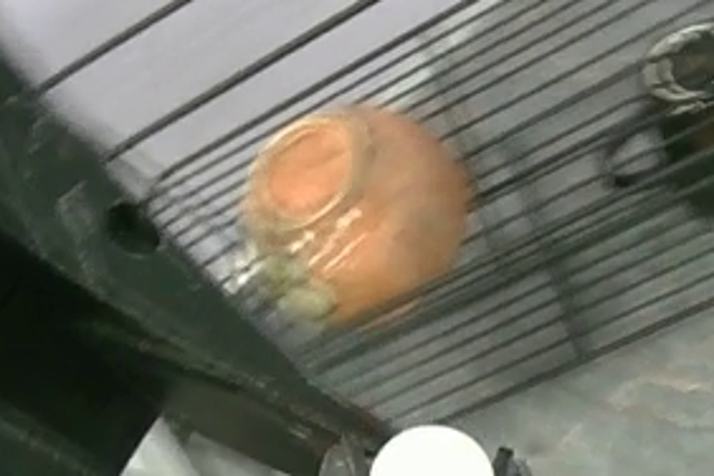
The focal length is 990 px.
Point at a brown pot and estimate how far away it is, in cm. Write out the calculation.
Location: (358, 198)
Endpoints: (261, 254), (451, 159)
Size in pixels = sqrt((451 - 261)^2 + (254 - 159)^2) = 212 px
Real size ≈ 11.2 cm
Distance from the camera = focal length * real size / size in pixels = 990 * 11.2 / 212 = 52.3 cm
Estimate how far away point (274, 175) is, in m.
0.521
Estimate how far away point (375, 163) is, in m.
0.504
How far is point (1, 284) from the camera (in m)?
0.153
